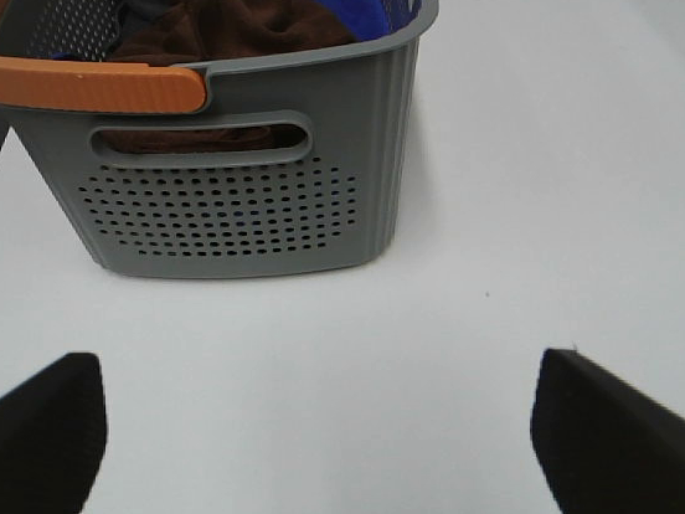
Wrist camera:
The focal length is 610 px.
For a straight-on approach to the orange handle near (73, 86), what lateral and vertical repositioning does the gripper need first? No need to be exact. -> Left by 12 centimetres / up by 3 centimetres
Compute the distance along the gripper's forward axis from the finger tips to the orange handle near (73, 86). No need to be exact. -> Approximately 21 centimetres
